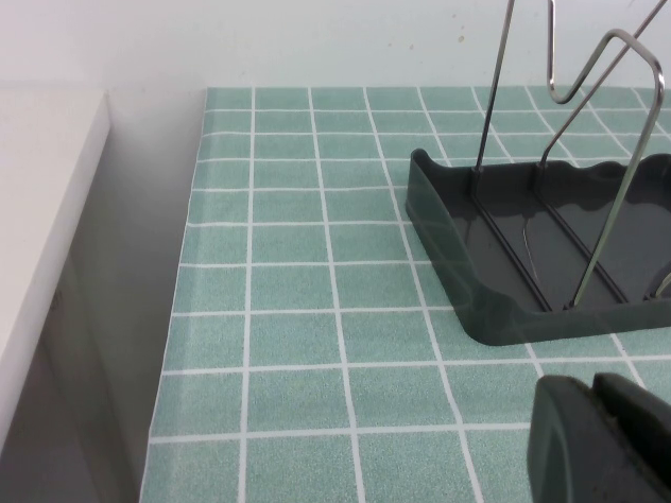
Q1. Which object lies further away from the lens, the point at x=39, y=240 or the point at x=572, y=140?
A1. The point at x=572, y=140.

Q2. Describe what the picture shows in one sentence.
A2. A black tray-like base with bent metal wires rising from it sits on a green tiled surface with white grid lines, with pale walls or panels at the back and left and dark gripper parts at the bottom right.

Q3. I'd like the distance from the camera to the point at x=364, y=74.
A3. Roughly 607 millimetres.

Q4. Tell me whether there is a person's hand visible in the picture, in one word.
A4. No

Q5. The point at x=427, y=117: less than 400 millimetres from camera? (yes/no)
A5. No.

Q6. What distance is the point at x=167, y=218 from the camera at?
A6. Roughly 696 millimetres.

